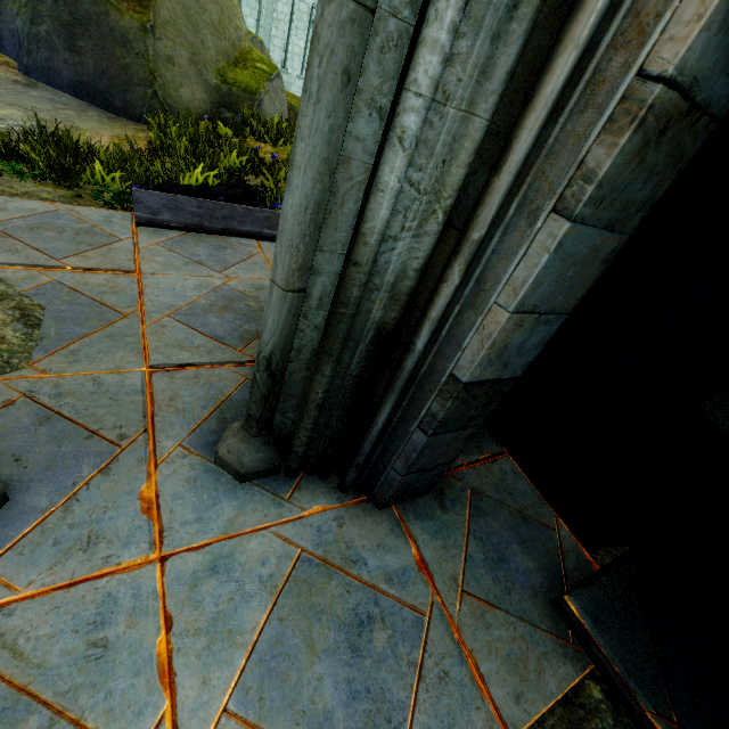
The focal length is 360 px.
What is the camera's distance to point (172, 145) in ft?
16.3

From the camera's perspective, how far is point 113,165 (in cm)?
402

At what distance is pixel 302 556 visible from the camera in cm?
166

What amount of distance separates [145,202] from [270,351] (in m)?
3.16

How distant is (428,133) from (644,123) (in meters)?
0.51

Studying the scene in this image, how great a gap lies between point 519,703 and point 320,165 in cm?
214

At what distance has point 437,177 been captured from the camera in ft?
3.48

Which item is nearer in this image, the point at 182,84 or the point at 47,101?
the point at 47,101

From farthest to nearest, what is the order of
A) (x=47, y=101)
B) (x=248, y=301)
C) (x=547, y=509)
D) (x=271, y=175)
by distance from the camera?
(x=47, y=101) → (x=271, y=175) → (x=248, y=301) → (x=547, y=509)

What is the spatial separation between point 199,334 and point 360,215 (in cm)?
177

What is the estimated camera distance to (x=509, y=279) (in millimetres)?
1154

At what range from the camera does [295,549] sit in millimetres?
1672

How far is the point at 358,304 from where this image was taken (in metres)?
1.29

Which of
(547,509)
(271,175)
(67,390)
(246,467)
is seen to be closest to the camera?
(246,467)

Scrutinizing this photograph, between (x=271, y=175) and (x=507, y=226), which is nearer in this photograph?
(x=507, y=226)

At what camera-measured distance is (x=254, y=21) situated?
17.6 metres

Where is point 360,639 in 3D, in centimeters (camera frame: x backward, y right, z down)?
(-149, -2, 112)

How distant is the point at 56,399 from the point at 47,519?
26.2 inches

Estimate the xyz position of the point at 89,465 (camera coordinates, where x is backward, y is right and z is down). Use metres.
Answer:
(-1.67, -1.26, 0.46)

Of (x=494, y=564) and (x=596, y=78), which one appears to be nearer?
(x=596, y=78)

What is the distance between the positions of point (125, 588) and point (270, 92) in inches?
439

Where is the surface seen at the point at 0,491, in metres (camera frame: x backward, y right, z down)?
(-1.40, -1.40, 0.49)

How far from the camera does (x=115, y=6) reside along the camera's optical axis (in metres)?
6.77
